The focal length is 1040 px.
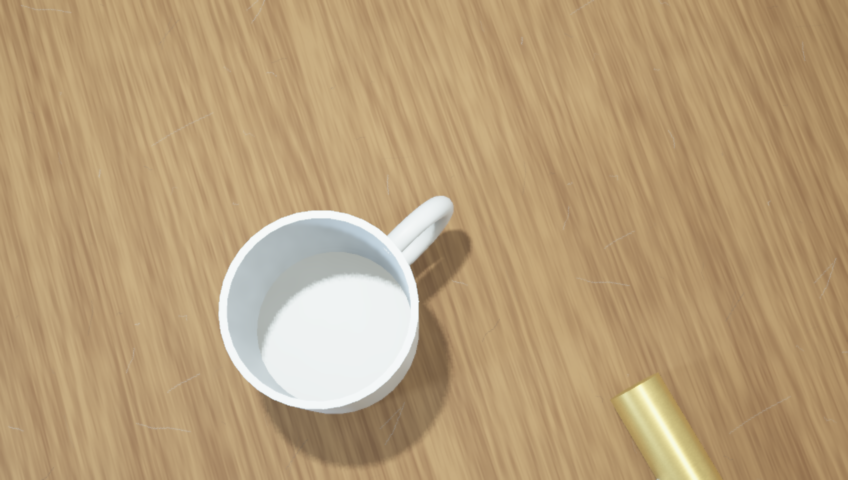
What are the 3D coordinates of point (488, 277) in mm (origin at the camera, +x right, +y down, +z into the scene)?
(32, 19, 525)

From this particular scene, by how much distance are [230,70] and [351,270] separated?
125mm

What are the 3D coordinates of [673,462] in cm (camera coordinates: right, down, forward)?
(11.6, 10.3, 48.3)

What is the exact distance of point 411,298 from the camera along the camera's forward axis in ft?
1.429

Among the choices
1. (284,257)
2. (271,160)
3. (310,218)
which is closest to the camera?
(310,218)

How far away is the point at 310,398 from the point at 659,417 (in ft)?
0.548

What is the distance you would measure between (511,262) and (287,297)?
114 millimetres

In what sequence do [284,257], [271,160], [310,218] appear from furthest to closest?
1. [271,160]
2. [284,257]
3. [310,218]

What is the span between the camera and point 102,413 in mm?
512

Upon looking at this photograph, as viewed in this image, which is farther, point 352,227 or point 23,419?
point 23,419

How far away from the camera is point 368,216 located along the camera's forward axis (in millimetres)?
530

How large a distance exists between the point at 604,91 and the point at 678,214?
75 mm

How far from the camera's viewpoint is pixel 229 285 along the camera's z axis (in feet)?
1.432

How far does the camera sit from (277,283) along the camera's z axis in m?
0.520

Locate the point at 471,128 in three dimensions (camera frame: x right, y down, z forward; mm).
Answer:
(25, -58, 539)

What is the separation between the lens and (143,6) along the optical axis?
1.809ft

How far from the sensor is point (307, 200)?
1.745 ft

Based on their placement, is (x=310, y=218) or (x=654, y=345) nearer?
(x=310, y=218)

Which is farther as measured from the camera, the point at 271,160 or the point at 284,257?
the point at 271,160

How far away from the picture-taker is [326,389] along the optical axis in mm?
510

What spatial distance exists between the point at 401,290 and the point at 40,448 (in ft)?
0.630

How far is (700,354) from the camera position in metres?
0.518

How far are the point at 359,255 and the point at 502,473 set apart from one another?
0.420 feet
